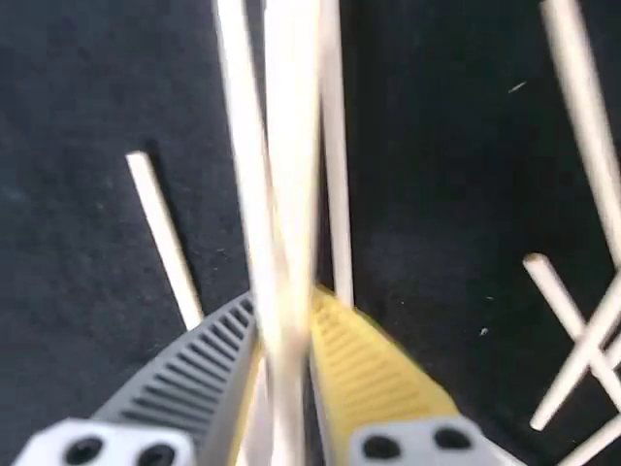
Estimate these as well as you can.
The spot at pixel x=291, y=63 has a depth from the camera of 11.2 centimeters.
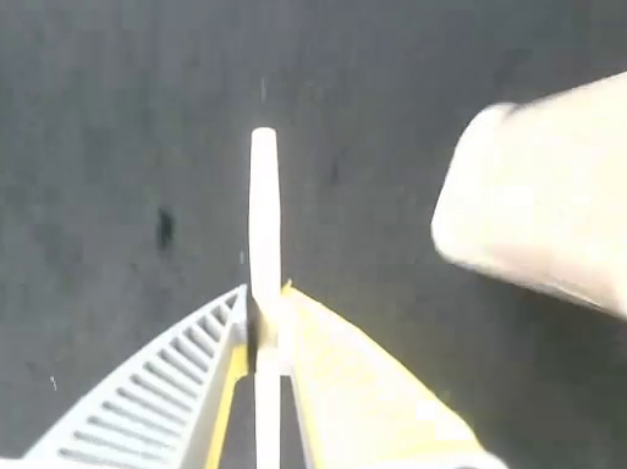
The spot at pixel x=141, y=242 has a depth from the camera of 27.8 centimeters.
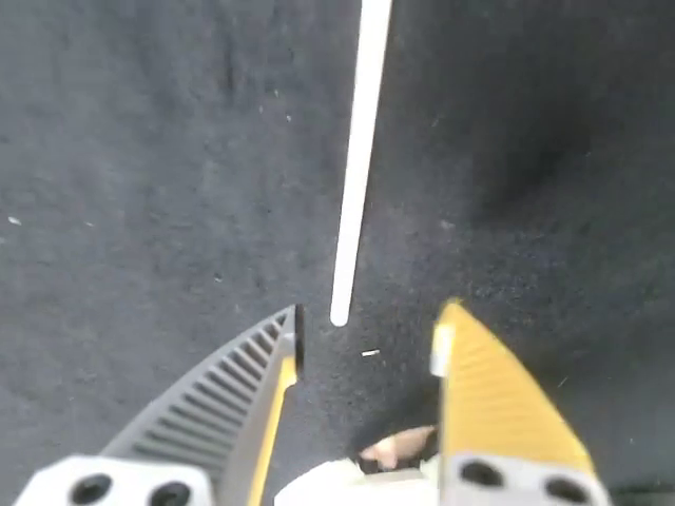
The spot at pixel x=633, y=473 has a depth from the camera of 24.3 centimeters.
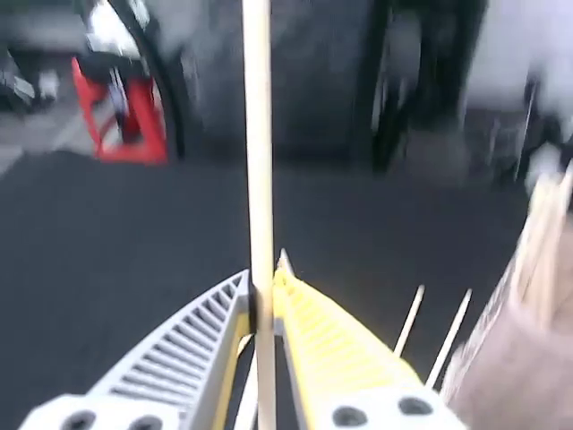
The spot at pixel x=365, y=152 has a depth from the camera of 76.1 centimeters.
